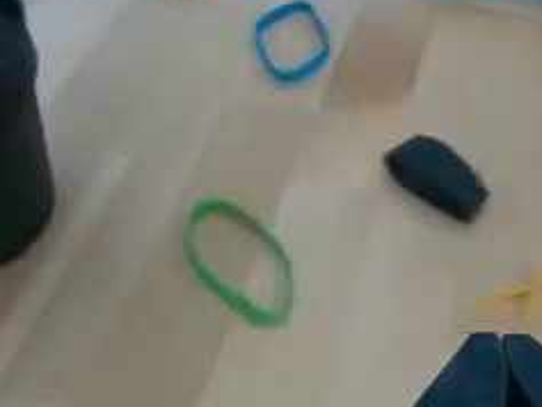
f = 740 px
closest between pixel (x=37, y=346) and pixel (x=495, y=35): pixel (x=37, y=346)
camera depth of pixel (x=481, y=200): 343 mm
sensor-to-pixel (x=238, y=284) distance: 337 mm
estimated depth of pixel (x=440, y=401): 78 mm
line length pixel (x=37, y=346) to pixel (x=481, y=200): 205 mm
